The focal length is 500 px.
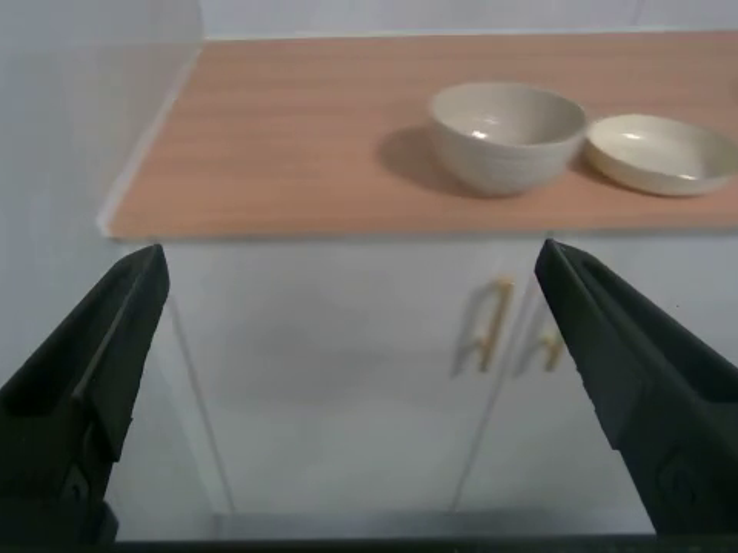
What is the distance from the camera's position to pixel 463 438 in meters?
0.786

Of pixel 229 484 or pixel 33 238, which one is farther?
pixel 229 484

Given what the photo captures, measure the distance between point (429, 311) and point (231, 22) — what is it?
0.659m

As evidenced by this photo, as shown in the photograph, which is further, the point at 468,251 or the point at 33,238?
the point at 468,251

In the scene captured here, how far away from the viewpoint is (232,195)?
0.479m

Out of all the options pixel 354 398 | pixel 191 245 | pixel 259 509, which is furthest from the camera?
pixel 259 509

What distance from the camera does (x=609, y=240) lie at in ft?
1.729

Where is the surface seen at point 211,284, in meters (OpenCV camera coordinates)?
(-0.168, 0.009, 0.515)

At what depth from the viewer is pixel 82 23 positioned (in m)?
0.398

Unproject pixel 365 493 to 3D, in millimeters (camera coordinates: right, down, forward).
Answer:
(-8, 404, 918)

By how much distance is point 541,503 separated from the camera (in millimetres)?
988

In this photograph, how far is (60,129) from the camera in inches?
14.42

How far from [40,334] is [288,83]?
1.765ft

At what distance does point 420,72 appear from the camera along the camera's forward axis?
78.9 centimetres

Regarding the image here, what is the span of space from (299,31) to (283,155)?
468 mm

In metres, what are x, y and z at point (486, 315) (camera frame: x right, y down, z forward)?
(0.135, 0.046, 0.593)

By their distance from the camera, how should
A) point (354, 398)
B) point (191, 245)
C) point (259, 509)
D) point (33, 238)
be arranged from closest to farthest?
point (33, 238), point (191, 245), point (354, 398), point (259, 509)

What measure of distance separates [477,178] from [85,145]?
0.350 meters

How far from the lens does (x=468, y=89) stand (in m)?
0.531

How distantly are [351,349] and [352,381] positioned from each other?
68 millimetres

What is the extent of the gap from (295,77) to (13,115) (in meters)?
0.513

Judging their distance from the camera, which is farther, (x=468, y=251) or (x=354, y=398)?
(x=354, y=398)

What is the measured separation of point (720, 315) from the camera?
625mm
